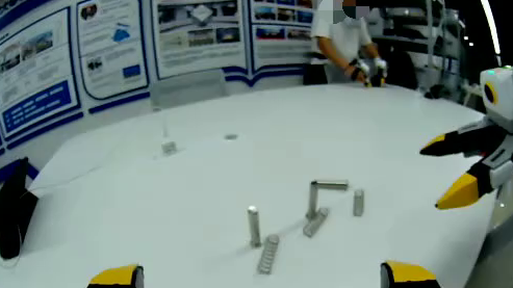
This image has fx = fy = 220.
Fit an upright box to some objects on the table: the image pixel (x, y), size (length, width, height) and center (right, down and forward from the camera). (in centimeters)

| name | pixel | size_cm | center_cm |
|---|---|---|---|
| silver metal pin | [253, 214] | [1.1, 0.9, 5.8] | [-0.2, 10.1, 24.5] |

